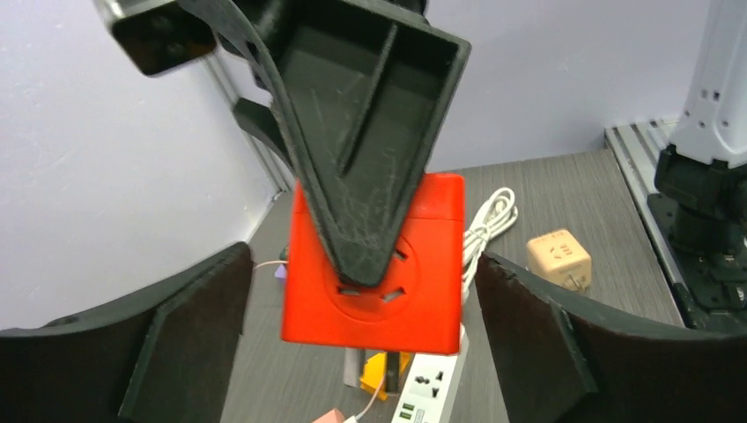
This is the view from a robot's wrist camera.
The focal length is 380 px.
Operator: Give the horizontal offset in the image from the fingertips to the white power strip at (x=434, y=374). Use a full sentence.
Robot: Seen from the wrist camera, the white power strip at (x=434, y=374) is offset from the fingertips by 7.1 centimetres to the right.
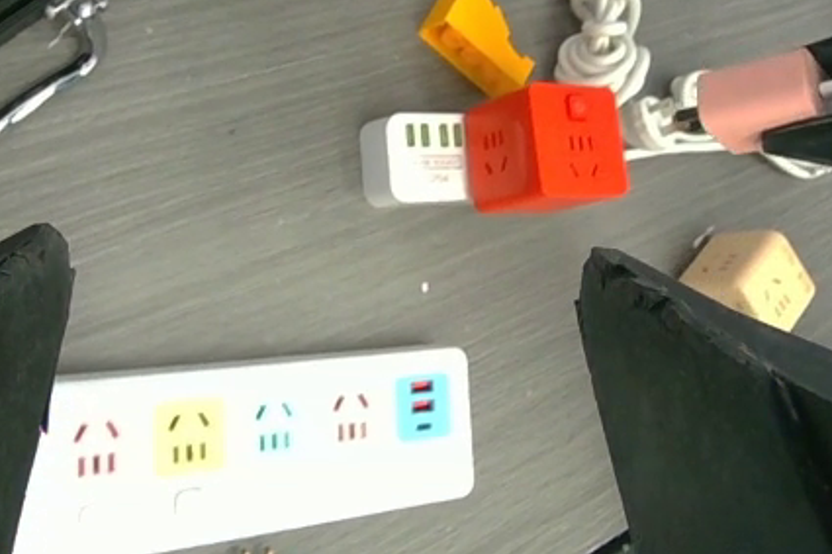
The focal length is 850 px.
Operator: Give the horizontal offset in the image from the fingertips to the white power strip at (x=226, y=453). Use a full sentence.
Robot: Seen from the wrist camera, the white power strip at (x=226, y=453) is offset from the fingertips by 5.2 centimetres to the left.
